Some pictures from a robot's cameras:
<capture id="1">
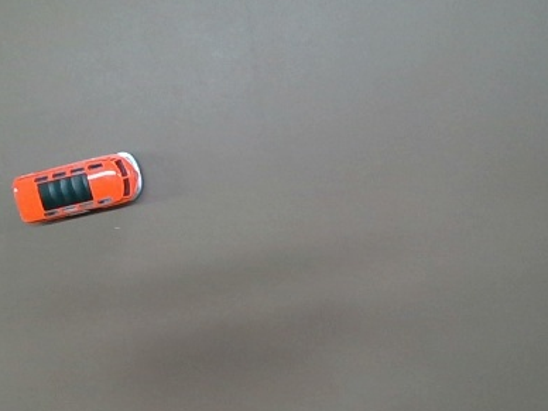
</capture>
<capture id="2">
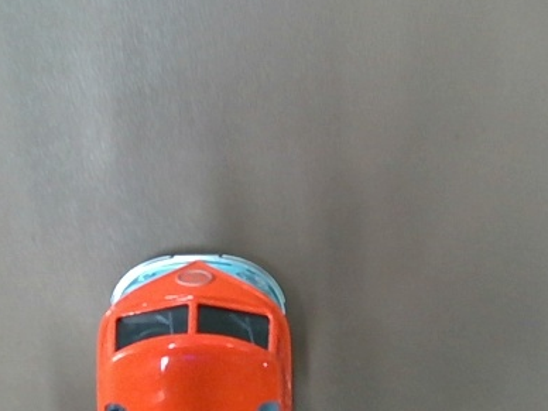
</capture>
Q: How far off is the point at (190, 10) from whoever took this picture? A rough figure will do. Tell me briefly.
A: The point at (190, 10) has a depth from the camera of 16 cm.
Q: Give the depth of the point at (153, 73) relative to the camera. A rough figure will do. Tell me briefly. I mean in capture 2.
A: The distance between the lens and the point at (153, 73) is 16 cm.
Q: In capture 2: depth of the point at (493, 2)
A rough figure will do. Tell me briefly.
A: The distance between the lens and the point at (493, 2) is 17 cm.
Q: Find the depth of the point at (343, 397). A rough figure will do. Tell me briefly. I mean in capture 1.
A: Along the camera's viewing axis, the point at (343, 397) is 63 cm out.
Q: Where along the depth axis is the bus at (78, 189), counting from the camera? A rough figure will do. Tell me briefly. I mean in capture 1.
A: The bus at (78, 189) appears at a camera distance of 53 cm.
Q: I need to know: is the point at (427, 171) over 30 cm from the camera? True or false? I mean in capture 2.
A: false
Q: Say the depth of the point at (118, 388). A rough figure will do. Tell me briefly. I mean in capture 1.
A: The depth of the point at (118, 388) is 60 cm.
